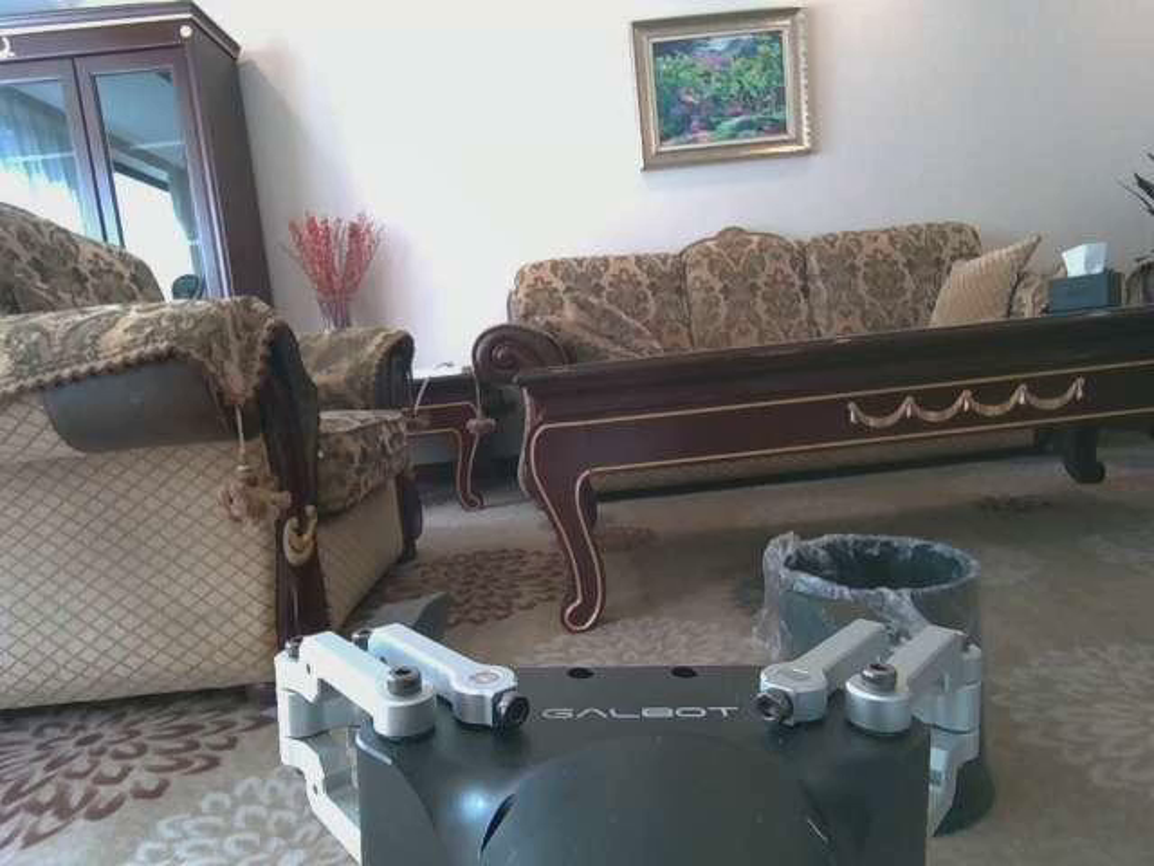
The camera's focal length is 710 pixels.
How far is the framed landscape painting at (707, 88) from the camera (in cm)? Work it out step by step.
True size ≈ 77.8 cm
Endpoints: (637, 95), (807, 80)
Size in pixels = √((807 − 637)² + (95 − 80)²) = 171 px
Distance from the camera = focal length × true size ÷ size in pixels = 710 × 77.8 ÷ 171 = 323.0 cm
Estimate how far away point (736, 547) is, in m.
1.813
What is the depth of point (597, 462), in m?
1.329
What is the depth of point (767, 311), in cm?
302.1
